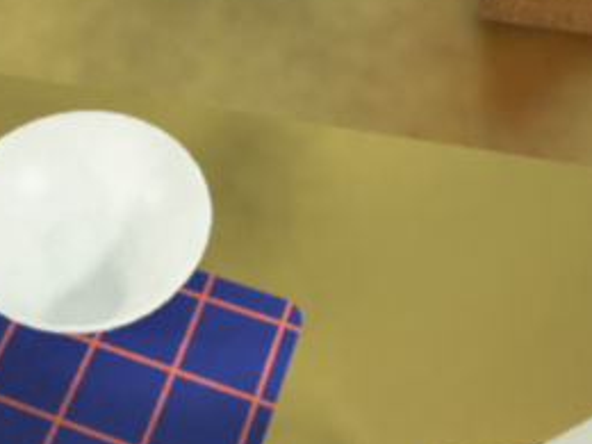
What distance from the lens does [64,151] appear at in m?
0.578

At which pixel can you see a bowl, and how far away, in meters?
(80,222), 0.578 meters

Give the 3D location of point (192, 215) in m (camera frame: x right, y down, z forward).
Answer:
(-0.074, -0.005, 0.556)

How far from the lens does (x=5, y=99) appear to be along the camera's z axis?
63.5 cm

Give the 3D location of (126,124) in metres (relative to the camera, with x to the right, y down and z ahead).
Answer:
(-0.124, -0.071, 0.571)

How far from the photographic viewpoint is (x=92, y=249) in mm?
567

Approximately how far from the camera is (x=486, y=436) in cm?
53.4

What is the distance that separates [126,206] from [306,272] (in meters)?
0.142

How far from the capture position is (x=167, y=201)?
57.6 centimetres

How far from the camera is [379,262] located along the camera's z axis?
59.3 centimetres

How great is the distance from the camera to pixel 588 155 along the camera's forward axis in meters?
1.500

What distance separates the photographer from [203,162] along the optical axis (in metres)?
0.623
